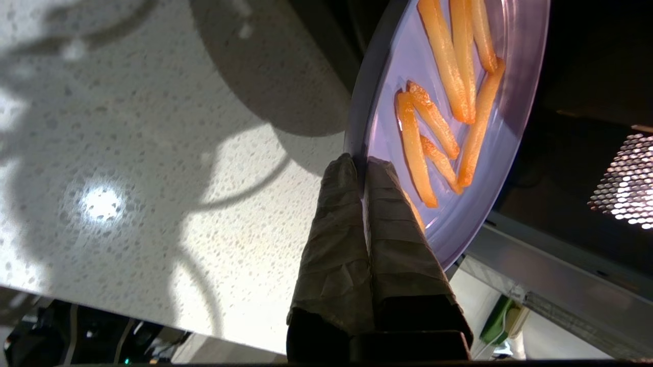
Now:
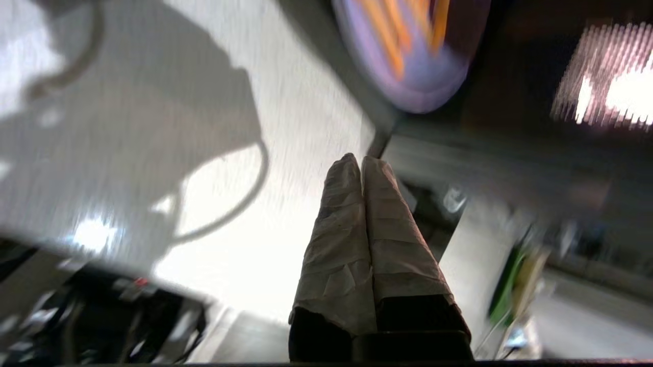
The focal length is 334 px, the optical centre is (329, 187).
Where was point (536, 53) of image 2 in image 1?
[575, 149]
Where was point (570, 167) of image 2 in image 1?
[593, 269]
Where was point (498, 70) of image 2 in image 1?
[532, 156]
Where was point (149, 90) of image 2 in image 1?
[190, 164]
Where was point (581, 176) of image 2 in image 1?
[603, 279]
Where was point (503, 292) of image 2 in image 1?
[497, 318]
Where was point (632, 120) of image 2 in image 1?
out of view
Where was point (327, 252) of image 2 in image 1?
on the gripper
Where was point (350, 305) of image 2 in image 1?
on the gripper
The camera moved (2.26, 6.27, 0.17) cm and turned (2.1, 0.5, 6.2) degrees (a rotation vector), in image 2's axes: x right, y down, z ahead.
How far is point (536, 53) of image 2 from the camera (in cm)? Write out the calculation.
Match in image 1: (575, 149)
Lens distortion: small
Without the rotation = (575, 149) rotated by (-2.1, -0.5, -6.2) degrees = (565, 136)
Disparity in y = 136 - 53 = 83 px
Pixels from centre = 136 - 187 = -51 px
Depth = (focal length * move down - pixels from centre * move ahead) / disparity = (334 * 6.27 - (-51) * 0.17) / 83 = (2094.18 - (-8.67)) / 83 = 2102.85 / 83 = 25.3 cm
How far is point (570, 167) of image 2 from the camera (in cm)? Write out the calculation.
Match in image 1: (593, 269)
Lens distortion: small
Without the rotation = (593, 269) rotated by (-2.1, -0.5, -6.2) degrees = (598, 252)
Disparity in y = 252 - 167 = 85 px
Pixels from centre = 252 - 187 = 65 px
Depth = (focal length * move down - pixels from centre * move ahead) / disparity = (334 * 6.27 - 65 * 0.17) / 85 = (2094.18 - 11.05) / 85 = 2083.13 / 85 = 24.5 cm
